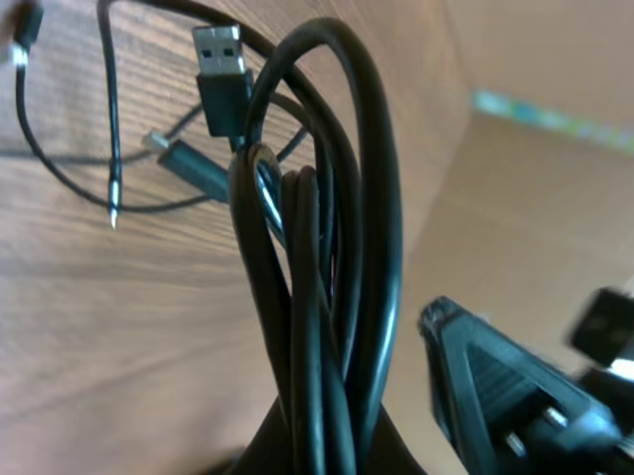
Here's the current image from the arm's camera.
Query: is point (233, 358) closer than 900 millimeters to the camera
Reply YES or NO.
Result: YES
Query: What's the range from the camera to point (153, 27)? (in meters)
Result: 0.288 meters
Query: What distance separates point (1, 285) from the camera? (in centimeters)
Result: 27.6 centimeters
